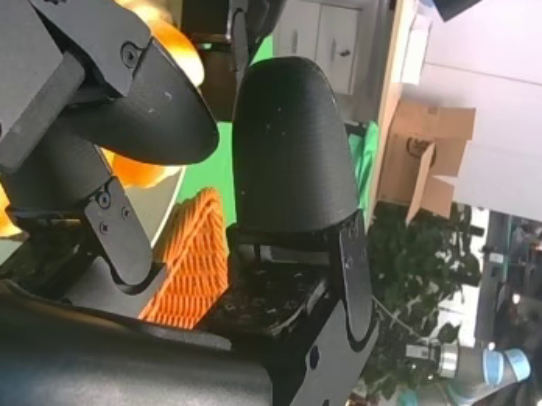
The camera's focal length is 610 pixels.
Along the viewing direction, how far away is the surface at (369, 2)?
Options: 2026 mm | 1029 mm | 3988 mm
2026 mm
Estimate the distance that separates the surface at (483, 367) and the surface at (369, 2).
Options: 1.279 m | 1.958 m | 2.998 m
1.279 m
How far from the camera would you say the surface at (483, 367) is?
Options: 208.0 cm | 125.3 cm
125.3 cm
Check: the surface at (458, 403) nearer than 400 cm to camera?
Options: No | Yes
Yes
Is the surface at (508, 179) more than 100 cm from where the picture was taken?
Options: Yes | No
Yes
